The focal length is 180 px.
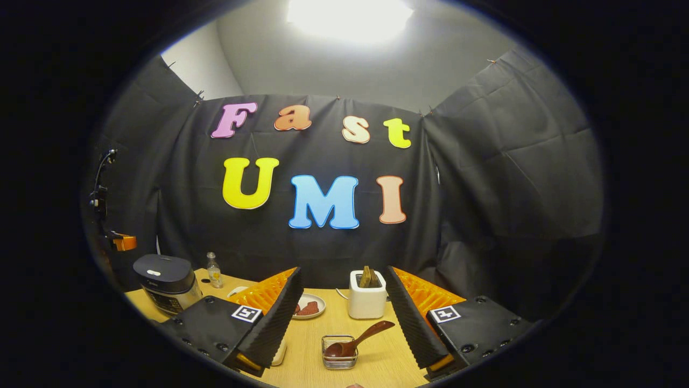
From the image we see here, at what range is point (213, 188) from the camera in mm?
726

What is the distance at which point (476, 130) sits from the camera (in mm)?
666

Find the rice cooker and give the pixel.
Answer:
(164, 283)

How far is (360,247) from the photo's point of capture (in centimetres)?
84.6

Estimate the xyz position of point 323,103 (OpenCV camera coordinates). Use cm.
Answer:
(-15.3, -73.4, 100.9)

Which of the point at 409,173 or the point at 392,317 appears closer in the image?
the point at 392,317

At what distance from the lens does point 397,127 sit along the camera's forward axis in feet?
3.589

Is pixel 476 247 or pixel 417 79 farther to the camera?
pixel 417 79

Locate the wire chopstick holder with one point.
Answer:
(338, 360)

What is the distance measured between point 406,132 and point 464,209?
2.351 feet

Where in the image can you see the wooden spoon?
[358,340]

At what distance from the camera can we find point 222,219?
72.5cm

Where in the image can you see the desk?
[377,355]

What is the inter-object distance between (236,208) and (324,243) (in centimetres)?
50.6

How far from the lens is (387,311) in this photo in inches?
19.29

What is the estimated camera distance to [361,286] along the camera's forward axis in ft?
1.627

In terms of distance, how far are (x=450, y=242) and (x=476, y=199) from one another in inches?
12.51

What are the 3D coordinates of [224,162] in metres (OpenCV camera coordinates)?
(-0.669, -0.220, 0.757)

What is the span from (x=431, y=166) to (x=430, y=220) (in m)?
0.395

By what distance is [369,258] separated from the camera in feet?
2.761

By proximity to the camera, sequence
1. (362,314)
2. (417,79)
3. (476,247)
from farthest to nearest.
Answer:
(417,79), (476,247), (362,314)
